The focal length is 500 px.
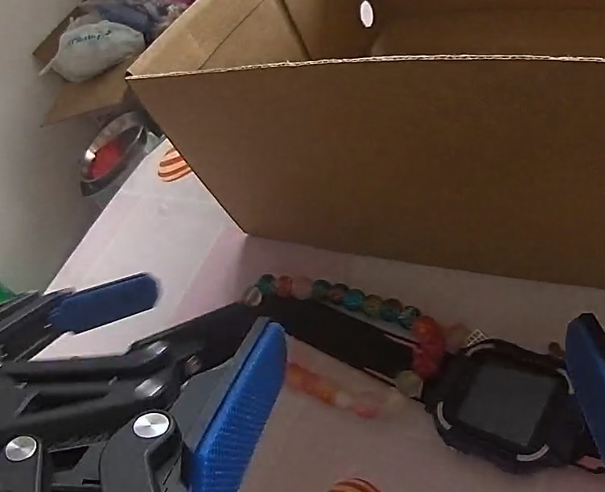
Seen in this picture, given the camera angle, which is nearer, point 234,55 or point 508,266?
point 508,266

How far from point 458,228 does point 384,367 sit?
0.062 m

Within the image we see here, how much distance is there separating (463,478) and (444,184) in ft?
0.336

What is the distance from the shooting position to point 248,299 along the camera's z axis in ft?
0.806

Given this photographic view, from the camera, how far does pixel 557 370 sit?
0.477 feet

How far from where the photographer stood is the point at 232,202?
0.247 m

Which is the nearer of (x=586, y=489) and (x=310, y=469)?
(x=586, y=489)

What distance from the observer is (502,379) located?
0.504ft

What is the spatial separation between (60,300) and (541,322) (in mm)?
208

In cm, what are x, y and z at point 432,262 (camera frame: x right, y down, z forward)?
(5.5, 0.8, 20.7)

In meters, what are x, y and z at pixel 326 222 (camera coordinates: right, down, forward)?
(0.010, -0.010, 0.218)

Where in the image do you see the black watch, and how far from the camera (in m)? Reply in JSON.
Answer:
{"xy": [499, 403], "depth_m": 0.150}

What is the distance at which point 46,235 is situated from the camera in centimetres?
123.7

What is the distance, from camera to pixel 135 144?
0.952 meters

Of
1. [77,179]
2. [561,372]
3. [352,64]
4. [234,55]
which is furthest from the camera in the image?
[77,179]

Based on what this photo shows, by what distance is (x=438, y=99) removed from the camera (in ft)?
0.391

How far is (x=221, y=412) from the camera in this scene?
8.8 centimetres

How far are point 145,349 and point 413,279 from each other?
0.118 m
